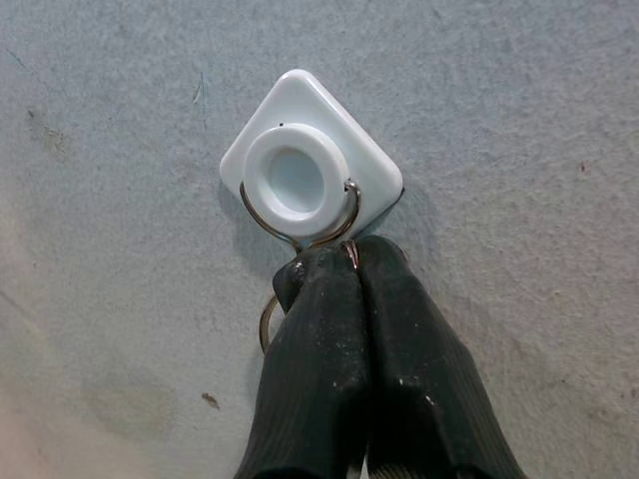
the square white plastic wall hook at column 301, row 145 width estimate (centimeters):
4.0
